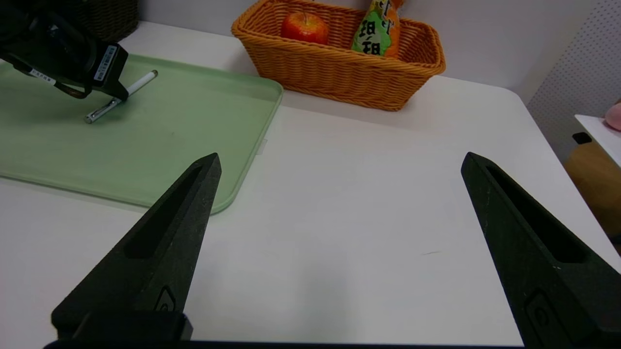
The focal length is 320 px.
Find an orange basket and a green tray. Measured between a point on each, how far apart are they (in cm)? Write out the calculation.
Orange basket: at (324, 71), depth: about 43.4 cm
Green tray: at (199, 113), depth: about 41.0 cm
Difference across the image: about 17.5 cm
Depth difference = 43.4 - 41.0 = 2.4 cm
Total distance = sqrt(difference across the image^2 + depth difference^2) = sqrt(17.5^2 + 2.4^2) = 17.7 cm
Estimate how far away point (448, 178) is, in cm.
38.3
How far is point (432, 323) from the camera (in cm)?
24.8
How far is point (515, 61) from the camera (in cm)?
56.0
